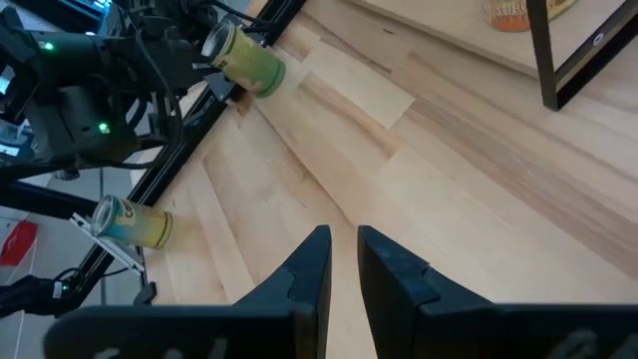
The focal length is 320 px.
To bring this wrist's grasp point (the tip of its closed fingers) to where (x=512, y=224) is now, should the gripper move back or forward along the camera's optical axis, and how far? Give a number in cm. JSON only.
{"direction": "forward", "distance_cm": 12.9}

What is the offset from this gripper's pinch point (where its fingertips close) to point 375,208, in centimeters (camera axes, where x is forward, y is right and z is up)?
(20.6, 4.7, -0.7)

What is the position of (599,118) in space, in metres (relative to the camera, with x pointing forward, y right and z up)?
(0.228, 0.201, 0.045)

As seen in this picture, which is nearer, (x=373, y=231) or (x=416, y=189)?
(x=373, y=231)

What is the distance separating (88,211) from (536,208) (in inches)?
25.31

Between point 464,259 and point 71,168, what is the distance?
352mm

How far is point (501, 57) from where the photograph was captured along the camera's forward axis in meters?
0.245

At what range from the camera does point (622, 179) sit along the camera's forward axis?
21.0 centimetres

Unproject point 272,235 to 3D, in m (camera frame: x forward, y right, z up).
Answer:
(0.389, -0.051, -0.064)

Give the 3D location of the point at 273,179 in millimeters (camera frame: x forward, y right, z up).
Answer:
(423, -54, 4)

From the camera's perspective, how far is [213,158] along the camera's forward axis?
1.753ft

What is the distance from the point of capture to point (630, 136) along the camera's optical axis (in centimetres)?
21.5

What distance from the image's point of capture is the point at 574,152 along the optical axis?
0.231 metres

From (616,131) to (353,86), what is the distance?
248mm

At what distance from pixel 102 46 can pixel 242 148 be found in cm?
21.8

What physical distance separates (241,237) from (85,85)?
0.235m

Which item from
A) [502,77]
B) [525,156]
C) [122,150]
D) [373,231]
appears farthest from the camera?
[122,150]

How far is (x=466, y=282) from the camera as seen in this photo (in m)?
0.244

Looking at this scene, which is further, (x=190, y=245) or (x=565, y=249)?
(x=190, y=245)

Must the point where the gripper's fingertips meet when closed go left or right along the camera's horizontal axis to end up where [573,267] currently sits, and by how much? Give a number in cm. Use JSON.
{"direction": "right", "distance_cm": 15.7}

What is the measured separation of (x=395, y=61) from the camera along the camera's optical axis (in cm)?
36.4

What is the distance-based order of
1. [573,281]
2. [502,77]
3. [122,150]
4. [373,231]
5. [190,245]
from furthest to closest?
1. [190,245]
2. [122,150]
3. [502,77]
4. [573,281]
5. [373,231]

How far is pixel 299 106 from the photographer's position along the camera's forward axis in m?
0.441

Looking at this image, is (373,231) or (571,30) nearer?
(373,231)

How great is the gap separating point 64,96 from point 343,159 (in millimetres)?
268

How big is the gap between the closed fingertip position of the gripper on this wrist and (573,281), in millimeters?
189

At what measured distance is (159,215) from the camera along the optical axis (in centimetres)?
53.6
